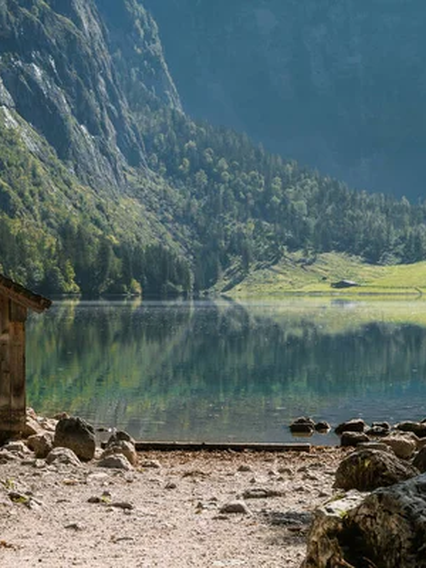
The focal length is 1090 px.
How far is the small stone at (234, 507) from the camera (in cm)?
1409.0
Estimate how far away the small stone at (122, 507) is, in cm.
1428.9
